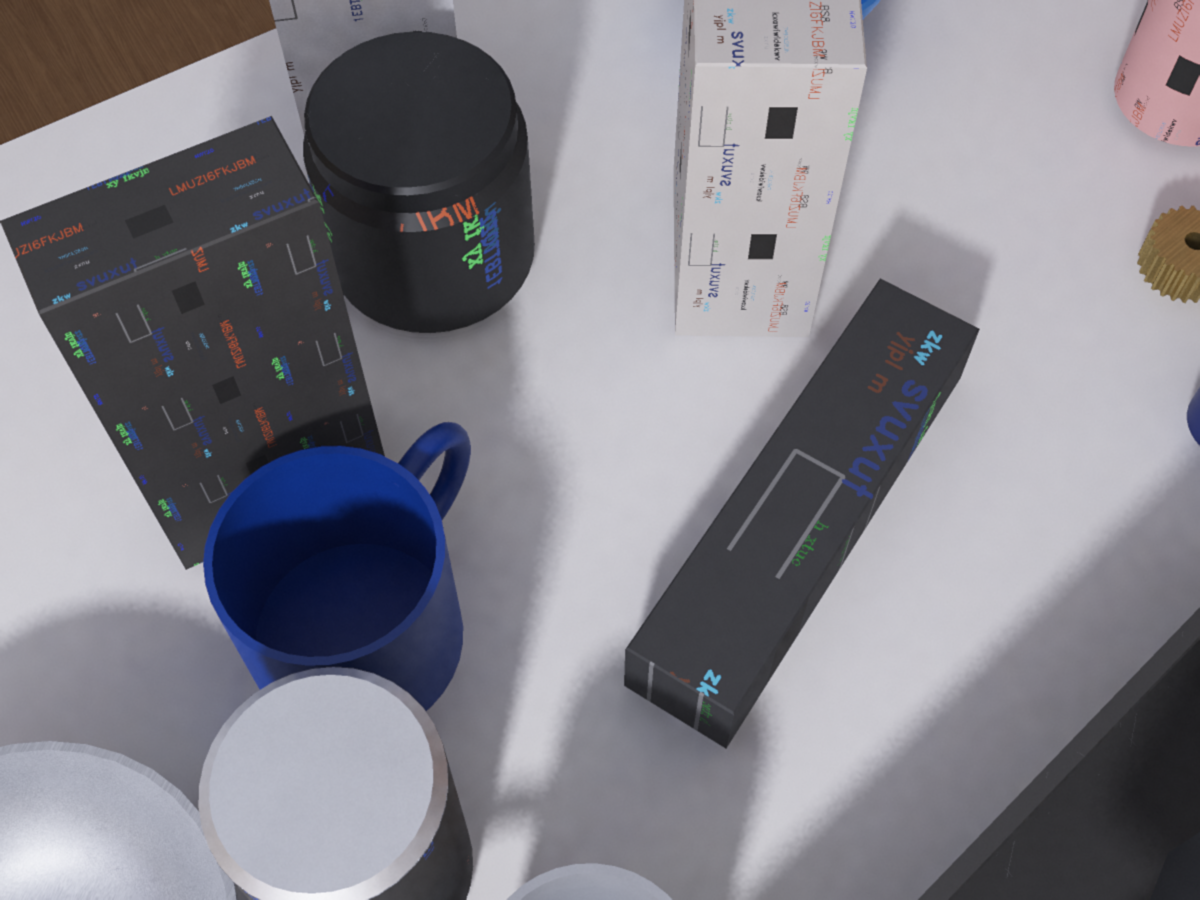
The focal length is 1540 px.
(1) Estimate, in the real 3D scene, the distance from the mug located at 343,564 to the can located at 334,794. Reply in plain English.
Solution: The distance separating the mug located at 343,564 and the can located at 334,794 is roughly 6.4 in.
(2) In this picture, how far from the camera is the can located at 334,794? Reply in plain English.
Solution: The can located at 334,794 is at a depth of 17.8 in.
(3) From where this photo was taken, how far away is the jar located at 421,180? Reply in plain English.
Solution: The distance between the camera and the jar located at 421,180 comes out to 22.8 in.
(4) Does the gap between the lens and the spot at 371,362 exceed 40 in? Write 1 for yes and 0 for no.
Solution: 0
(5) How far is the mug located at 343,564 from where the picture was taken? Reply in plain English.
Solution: Seen from the camera, the mug located at 343,564 lies at a depth of 23.8 in.
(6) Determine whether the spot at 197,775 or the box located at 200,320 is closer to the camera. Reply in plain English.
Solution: In the comparison between the spot at 197,775 and the box located at 200,320, the closer to the camera is the box located at 200,320.
